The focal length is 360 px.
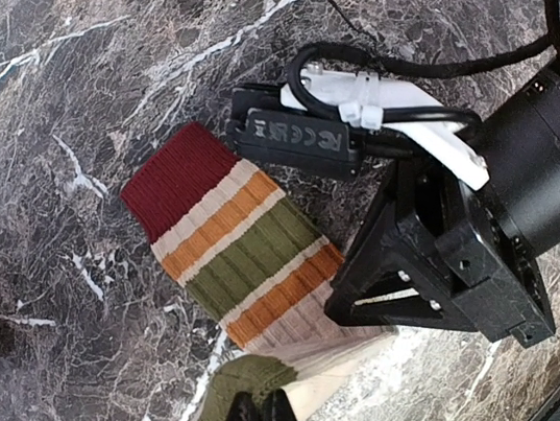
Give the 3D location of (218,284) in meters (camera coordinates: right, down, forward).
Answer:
(-0.036, 0.044, 0.208)

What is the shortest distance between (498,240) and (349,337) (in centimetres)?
11.5

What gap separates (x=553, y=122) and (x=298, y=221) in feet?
0.469

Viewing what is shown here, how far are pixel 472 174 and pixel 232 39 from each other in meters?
0.178

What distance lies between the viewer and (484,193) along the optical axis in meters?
0.106

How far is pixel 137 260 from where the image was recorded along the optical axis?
8.69 inches

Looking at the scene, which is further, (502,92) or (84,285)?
(84,285)

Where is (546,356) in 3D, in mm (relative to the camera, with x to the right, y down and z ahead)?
(191, 101, 191)

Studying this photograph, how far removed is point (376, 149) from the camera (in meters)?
0.127

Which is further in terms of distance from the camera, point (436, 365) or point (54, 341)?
point (54, 341)

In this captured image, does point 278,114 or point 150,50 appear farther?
point 150,50

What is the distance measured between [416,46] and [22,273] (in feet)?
1.095

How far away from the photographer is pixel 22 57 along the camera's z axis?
23.5cm

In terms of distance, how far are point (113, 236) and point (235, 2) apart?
0.181 meters

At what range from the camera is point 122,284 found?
222mm

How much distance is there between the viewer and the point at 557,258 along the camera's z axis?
7.58 inches

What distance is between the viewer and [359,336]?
0.193 metres

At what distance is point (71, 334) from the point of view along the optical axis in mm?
226

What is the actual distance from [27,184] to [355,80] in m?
0.251

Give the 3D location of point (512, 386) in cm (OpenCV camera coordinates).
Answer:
(16.5, 12.0, 19.4)

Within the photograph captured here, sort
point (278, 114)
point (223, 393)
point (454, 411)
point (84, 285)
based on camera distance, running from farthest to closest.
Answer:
point (84, 285) → point (454, 411) → point (278, 114) → point (223, 393)

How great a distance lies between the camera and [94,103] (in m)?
0.226

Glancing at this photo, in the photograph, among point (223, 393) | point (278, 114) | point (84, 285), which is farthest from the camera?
point (84, 285)
